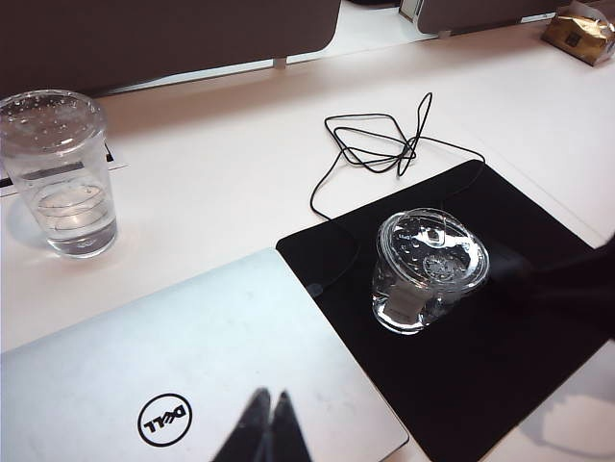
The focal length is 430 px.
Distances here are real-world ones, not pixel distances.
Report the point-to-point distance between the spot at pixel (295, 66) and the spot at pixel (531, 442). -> 65.5 centimetres
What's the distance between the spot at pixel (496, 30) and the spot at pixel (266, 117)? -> 67.4 centimetres
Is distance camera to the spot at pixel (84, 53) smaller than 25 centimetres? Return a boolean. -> false
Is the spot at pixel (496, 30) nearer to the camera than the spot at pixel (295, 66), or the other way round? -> the spot at pixel (295, 66)
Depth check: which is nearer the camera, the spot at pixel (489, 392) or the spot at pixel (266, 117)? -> the spot at pixel (489, 392)
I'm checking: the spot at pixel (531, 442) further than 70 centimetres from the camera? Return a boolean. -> false
